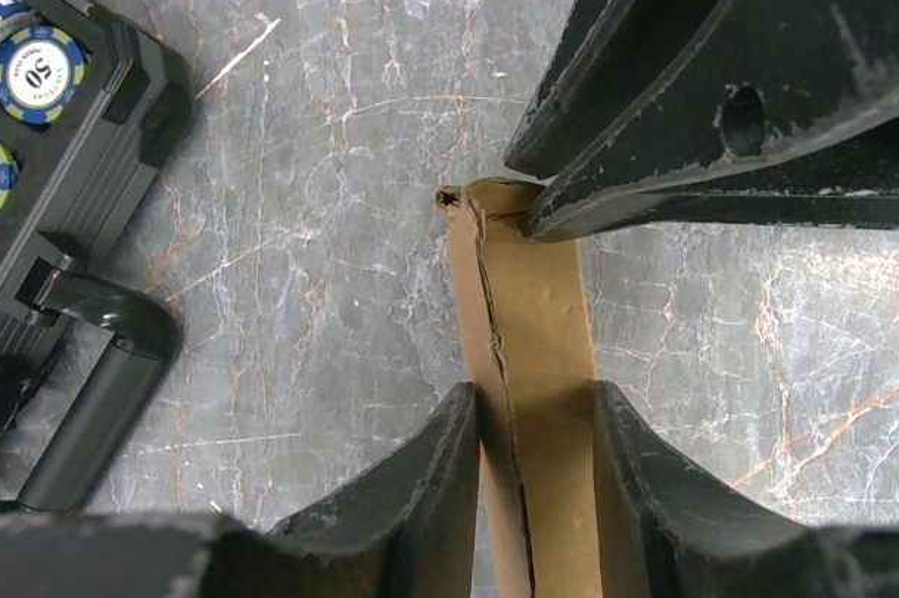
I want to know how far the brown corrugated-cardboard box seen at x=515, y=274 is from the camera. 15 cm.
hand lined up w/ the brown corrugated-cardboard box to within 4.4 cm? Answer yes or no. Yes.
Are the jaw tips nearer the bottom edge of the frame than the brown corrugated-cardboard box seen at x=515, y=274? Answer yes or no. Yes.
